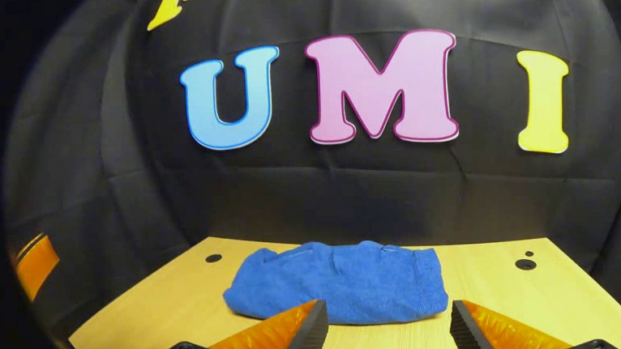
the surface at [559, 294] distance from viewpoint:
266 mm.
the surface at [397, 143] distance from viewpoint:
581 mm.
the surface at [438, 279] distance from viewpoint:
421 mm.
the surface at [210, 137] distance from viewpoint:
714 mm.
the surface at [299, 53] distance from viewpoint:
600 mm.
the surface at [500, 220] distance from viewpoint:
539 mm.
